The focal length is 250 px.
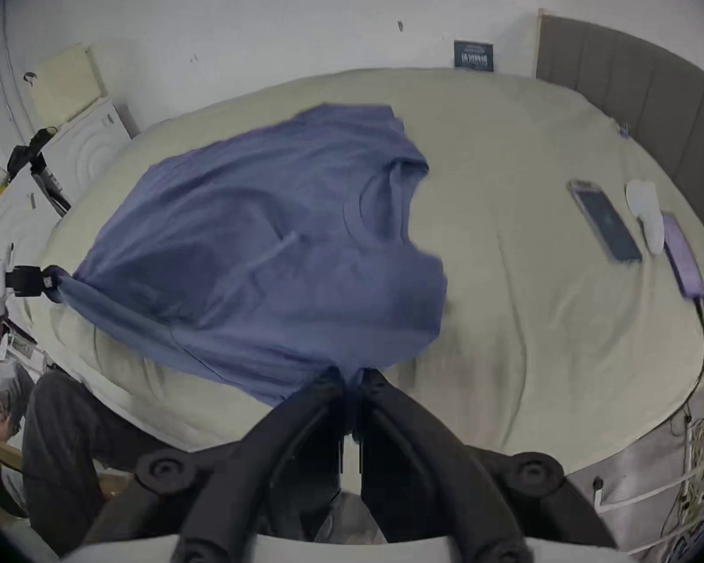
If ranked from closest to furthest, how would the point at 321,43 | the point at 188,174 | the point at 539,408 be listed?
the point at 539,408, the point at 188,174, the point at 321,43

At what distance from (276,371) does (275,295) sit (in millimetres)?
71

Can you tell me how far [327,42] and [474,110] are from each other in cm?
79.0

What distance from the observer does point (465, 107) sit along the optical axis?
40.9 cm

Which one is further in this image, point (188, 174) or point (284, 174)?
point (188, 174)

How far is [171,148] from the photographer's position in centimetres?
56.1

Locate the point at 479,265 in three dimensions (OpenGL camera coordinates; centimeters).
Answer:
(12.2, 1.4, -22.3)

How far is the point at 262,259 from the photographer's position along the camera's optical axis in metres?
0.24

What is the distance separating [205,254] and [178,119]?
1.17m

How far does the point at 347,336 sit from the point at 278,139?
0.38 m

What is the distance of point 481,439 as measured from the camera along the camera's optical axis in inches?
5.86

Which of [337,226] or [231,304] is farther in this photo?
[337,226]

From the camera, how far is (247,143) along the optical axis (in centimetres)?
40.9

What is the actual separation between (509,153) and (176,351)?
19.37 inches

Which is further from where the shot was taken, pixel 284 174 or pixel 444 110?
pixel 444 110

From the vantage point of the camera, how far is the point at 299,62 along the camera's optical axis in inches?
31.37

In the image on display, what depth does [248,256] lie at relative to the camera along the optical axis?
25.6 cm

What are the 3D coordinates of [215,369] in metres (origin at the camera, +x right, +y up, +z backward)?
(-0.113, -0.076, -0.186)

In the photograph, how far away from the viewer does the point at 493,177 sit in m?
0.28

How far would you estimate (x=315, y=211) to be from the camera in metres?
0.29

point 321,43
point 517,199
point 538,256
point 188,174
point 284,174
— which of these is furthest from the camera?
point 321,43

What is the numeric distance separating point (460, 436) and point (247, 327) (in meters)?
0.19

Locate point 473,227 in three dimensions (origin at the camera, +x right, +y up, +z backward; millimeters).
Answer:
(130, 55, -247)
